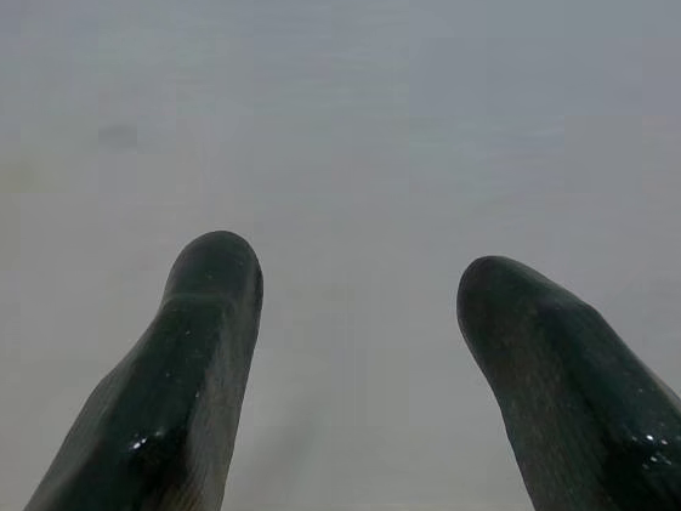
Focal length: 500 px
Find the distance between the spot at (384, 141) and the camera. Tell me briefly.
The camera is 29.2 cm from the spot at (384, 141).
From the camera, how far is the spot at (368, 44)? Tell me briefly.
The depth is 25.4 cm.
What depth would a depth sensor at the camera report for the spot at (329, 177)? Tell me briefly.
Somewhere near 30.6 cm.
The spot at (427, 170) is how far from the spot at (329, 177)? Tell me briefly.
About 6.2 cm.
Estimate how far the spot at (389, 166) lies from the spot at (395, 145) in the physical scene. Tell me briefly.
It comes to 1.5 cm.
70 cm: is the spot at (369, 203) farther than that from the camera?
no
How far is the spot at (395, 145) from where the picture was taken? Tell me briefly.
29.5 cm from the camera.
